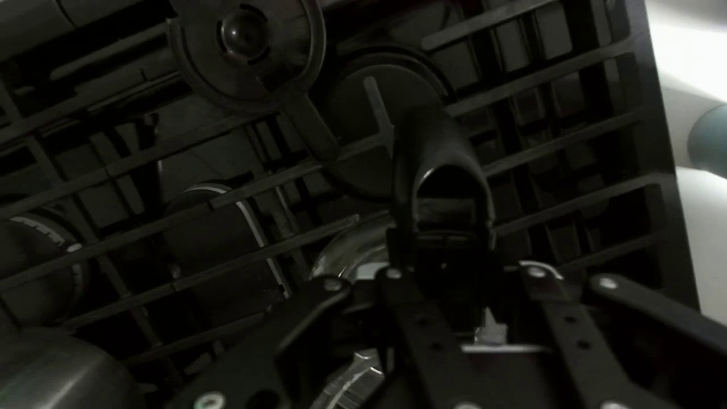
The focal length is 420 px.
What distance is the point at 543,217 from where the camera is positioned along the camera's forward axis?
1.090ft

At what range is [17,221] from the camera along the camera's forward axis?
1.190 ft

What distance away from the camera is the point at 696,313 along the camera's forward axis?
10.7 centimetres

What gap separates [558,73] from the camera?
301 millimetres

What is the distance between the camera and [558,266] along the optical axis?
0.355 meters

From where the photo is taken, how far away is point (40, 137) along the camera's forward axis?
12.47 inches

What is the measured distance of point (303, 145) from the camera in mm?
328

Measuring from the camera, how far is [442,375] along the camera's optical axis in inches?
3.05

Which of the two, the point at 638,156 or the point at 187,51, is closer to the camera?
the point at 187,51

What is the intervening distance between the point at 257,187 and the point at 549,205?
23.2 centimetres

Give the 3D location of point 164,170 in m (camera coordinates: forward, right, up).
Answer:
(0.370, -0.178, 0.032)

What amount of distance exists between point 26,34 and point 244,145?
6.45 inches

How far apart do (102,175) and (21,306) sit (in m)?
0.178

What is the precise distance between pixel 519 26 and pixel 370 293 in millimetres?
300

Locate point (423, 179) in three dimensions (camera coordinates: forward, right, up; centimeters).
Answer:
(17.2, 2.4, 1.1)

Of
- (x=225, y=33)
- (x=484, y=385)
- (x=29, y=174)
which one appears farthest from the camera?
(x=29, y=174)

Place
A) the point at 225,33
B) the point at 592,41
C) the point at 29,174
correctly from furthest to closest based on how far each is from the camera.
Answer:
the point at 29,174 → the point at 592,41 → the point at 225,33

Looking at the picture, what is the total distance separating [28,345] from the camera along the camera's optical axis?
12.40 inches

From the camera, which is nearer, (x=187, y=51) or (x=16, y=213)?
(x=187, y=51)

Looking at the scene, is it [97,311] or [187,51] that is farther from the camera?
[97,311]

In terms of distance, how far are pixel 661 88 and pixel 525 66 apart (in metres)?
0.099

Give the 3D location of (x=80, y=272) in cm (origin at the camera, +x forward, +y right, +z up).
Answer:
(38.3, -26.1, -6.1)

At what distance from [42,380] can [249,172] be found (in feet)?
0.682
